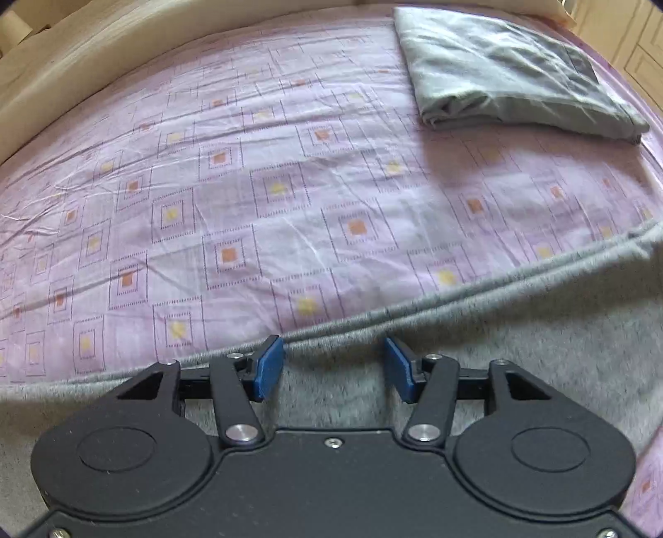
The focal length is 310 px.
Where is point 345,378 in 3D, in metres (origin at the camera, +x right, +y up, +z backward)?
(0.006, -0.053, -0.144)

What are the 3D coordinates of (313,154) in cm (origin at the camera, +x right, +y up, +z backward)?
(-1.4, 8.3, -20.8)

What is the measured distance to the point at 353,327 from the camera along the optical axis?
6.08 inches

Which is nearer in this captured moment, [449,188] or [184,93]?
[449,188]

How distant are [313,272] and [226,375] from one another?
0.316ft

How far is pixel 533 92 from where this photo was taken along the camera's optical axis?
198 millimetres

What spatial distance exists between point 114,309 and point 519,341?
0.832ft

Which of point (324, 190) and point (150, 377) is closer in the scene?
point (150, 377)

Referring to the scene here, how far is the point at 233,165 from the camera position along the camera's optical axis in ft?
0.688

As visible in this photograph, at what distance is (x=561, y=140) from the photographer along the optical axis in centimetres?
20.6

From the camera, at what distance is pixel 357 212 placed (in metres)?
0.187

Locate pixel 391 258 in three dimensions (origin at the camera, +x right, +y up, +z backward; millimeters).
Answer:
(33, 7, -173)

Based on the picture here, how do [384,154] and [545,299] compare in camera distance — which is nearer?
[545,299]

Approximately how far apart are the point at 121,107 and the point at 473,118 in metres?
0.391

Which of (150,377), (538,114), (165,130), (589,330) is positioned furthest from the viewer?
(165,130)

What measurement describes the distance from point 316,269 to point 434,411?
0.385ft

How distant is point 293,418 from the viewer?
0.138 metres

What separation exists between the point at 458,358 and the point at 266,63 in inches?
12.76

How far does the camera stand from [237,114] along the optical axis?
23.4 cm

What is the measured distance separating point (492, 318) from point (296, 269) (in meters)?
0.113

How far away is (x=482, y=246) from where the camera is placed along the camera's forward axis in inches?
6.79

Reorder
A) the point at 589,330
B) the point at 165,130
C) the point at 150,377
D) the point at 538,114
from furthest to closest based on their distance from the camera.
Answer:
the point at 165,130 → the point at 538,114 → the point at 589,330 → the point at 150,377

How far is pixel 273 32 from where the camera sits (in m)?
0.304
